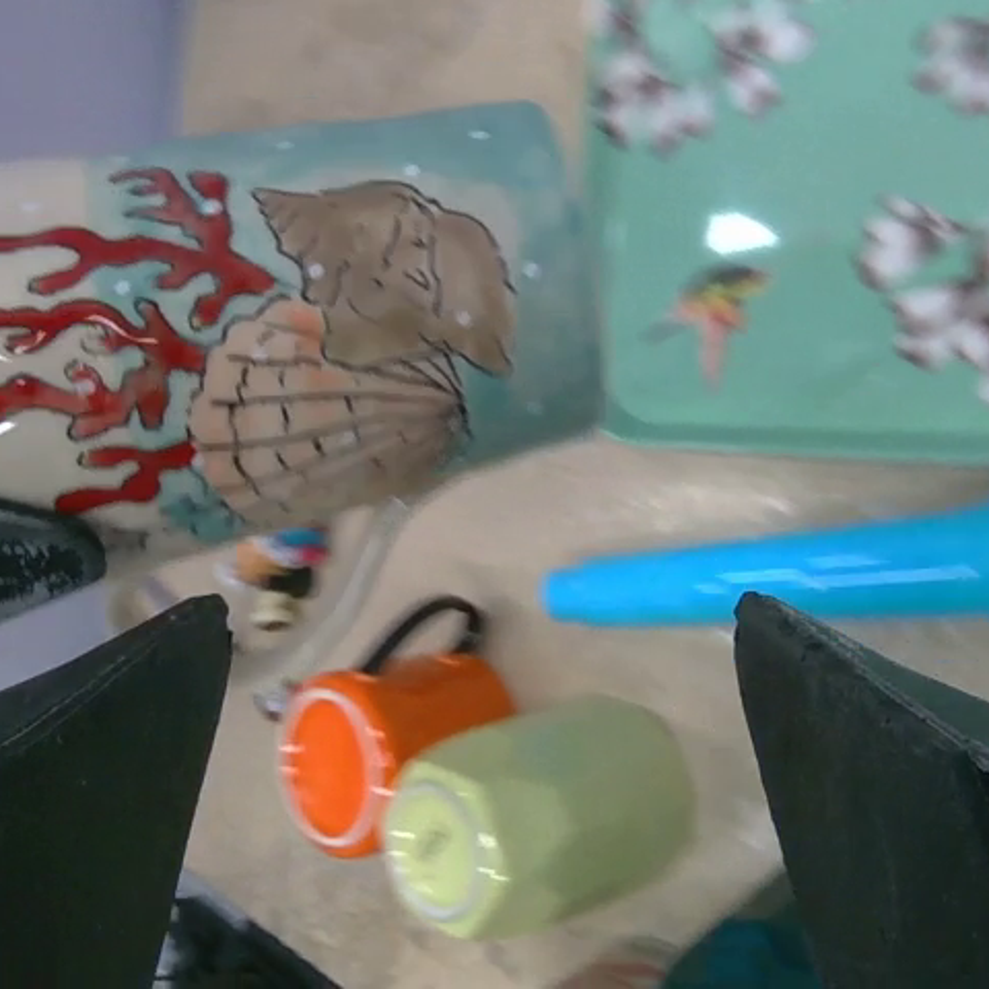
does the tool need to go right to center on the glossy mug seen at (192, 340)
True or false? False
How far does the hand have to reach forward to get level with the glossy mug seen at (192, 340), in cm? 4.2
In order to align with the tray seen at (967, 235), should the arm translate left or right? right
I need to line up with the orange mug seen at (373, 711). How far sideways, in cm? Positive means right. -4.5
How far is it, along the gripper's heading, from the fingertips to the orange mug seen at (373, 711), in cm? 11.7
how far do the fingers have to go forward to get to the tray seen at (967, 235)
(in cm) 19.4
